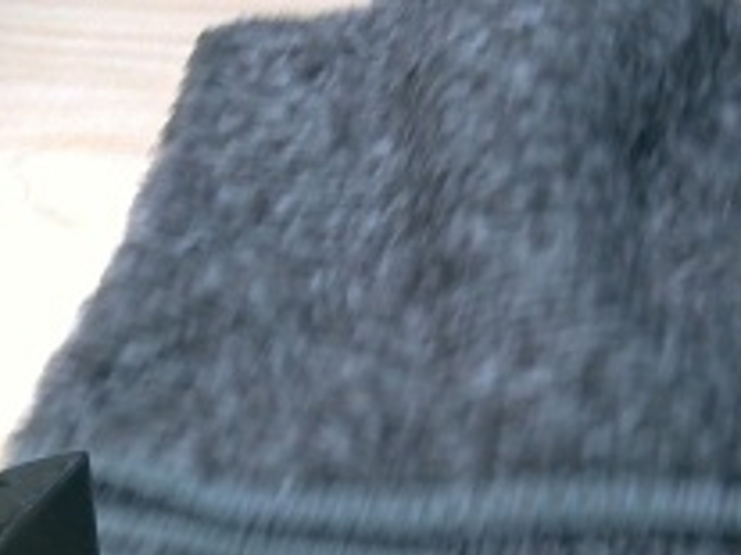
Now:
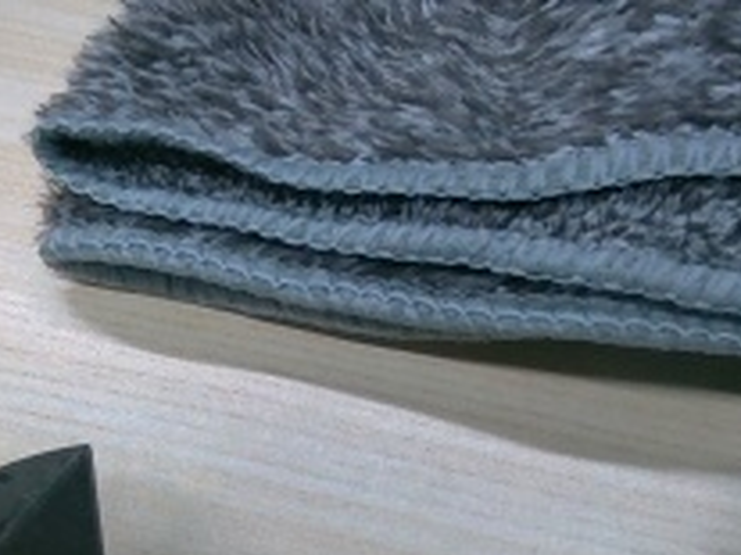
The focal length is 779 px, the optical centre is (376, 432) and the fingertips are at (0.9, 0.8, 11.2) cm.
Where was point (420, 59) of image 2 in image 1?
[344, 359]
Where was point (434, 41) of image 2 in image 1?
[357, 337]
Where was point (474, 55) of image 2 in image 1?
[391, 355]
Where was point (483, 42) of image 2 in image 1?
[399, 343]
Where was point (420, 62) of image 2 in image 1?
[344, 364]
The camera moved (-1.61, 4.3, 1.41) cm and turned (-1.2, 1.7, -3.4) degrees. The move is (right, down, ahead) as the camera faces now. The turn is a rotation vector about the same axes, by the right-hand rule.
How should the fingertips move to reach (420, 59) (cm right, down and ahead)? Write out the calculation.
In image 1: (344, 359)
Lens distortion: small
With the camera's turn undone = (344, 359) rotated by (1.2, -1.7, 3.4) degrees = (326, 340)
Parallax in y = 340 - 59 = 281 px
Pixels from centre = 340 - 432 = -92 px
Depth = (focal length * move down - pixels from centre * move ahead) / parallax = (779 * 4.3 - (-92) * 1.41) / 281 = (3349.7 - (-129.72)) / 281 = 3479.42 / 281 = 12.4 cm
Right of the camera = (x - centre x) * depth / focal length = (420 - 376) * 12.4 / 779 = 0.7 cm
Down from the camera = (y - centre y) * depth / focal length = (59 - 432) * 12.4 / 779 = -5.9 cm
Offset = (right, down, depth) - fingertips = (0.7, -5.9, 12.4) - (0.9, 0.8, 11.2) = (-0.2, -6.7, 1.2) cm
If I closed now, would that point be between the fingertips? no
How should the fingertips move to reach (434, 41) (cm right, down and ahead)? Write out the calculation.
In image 1: (357, 337)
Lens distortion: small
With the camera's turn undone = (357, 337) rotated by (1.2, -1.7, 3.4) degrees = (340, 319)
Parallax in y = 319 - 41 = 278 px
Pixels from centre = 319 - 432 = -113 px
Depth = (focal length * move down - pixels from centre * move ahead) / parallax = (779 * 4.3 - (-113) * 1.41) / 278 = (3349.7 - (-159.33)) / 278 = 3509.03 / 278 = 12.6 cm
Right of the camera = (x - centre x) * depth / focal length = (434 - 376) * 12.6 / 779 = 0.9 cm
Down from the camera = (y - centre y) * depth / focal length = (41 - 432) * 12.6 / 779 = -6.3 cm
Offset = (right, down, depth) - fingertips = (0.9, -6.3, 12.6) - (0.9, 0.8, 11.2) = (0.0, -7.1, 1.4) cm
If I closed now, would that point be between the fingertips? no
